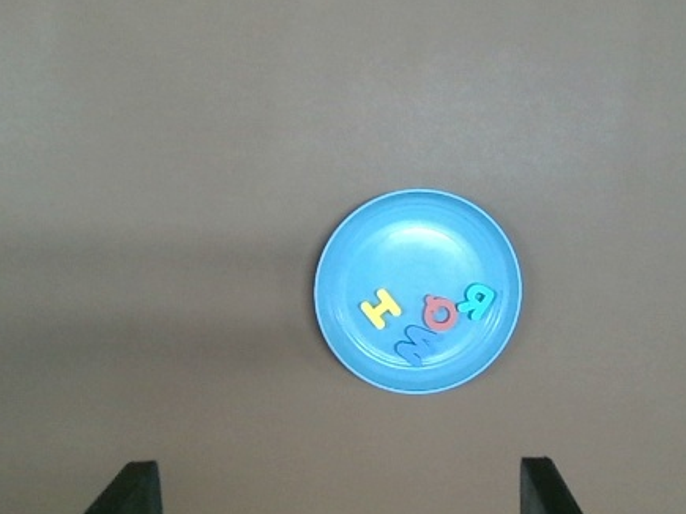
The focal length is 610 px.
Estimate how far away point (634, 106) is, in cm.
59.0
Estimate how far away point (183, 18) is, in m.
0.564
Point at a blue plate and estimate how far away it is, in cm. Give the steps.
Pixel: (418, 278)
Edges: (314, 291), (521, 291)
Size in pixels = 521 − 314 = 207 px
True size ≈ 19.7 cm
Depth = focal length × true size ÷ size in pixels = 610 × 19.7 ÷ 207 = 58.1 cm
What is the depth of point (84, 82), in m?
0.566
